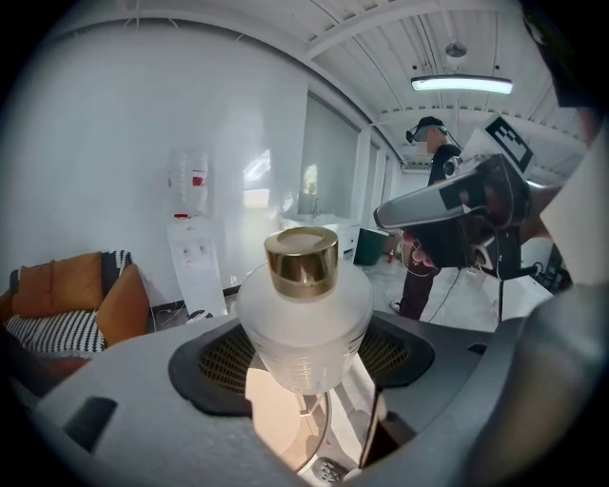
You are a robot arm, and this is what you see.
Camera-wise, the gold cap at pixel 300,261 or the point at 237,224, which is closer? the gold cap at pixel 300,261
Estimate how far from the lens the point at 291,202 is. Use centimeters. 165 centimeters
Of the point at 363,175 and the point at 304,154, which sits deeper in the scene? the point at 363,175
